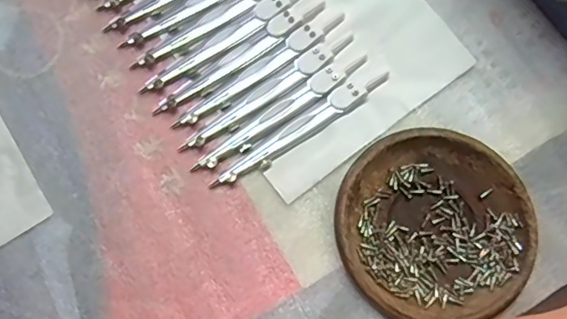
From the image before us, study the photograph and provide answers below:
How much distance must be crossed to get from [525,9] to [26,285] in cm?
36.4

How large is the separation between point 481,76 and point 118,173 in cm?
24.2

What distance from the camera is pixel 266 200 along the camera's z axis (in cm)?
32.3

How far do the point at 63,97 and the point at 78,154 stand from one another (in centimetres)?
4.1

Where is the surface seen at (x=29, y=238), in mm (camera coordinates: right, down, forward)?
(-156, 49, 320)

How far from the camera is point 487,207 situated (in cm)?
31.0

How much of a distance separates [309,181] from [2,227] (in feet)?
0.622

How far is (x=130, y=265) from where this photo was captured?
0.317 metres

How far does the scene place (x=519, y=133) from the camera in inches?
12.90

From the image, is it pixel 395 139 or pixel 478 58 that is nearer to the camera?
pixel 395 139

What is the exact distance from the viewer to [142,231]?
322 mm

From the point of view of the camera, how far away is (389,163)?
1.025 ft

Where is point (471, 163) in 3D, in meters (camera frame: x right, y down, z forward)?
(0.112, 0.002, 0.313)

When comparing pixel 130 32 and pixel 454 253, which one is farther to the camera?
pixel 130 32

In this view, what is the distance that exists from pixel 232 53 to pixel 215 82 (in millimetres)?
22

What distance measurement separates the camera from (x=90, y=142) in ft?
1.105

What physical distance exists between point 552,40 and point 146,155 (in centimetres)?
27.5

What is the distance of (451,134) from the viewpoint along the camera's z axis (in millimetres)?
310

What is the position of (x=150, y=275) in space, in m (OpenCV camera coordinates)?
(-0.081, 0.070, 0.315)

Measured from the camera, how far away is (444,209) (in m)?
0.312
